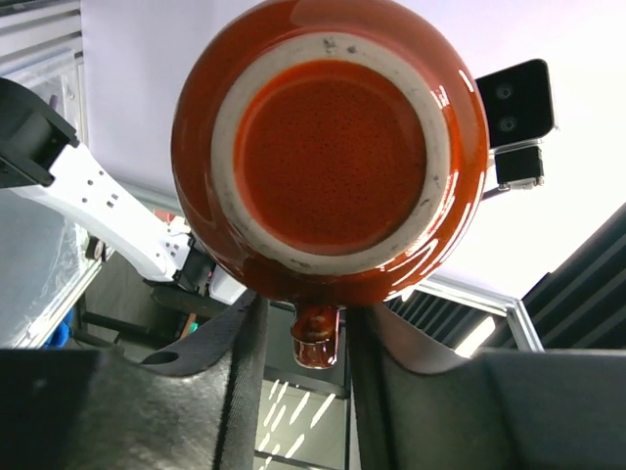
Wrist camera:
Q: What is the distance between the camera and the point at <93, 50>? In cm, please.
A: around 59.2 cm
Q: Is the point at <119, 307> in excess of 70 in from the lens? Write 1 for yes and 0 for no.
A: 1
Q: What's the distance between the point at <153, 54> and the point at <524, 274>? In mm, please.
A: around 794 mm
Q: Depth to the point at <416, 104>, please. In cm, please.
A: around 8.4 cm
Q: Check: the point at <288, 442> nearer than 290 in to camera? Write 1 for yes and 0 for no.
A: 1
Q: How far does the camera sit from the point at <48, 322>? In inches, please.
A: around 29.5 in
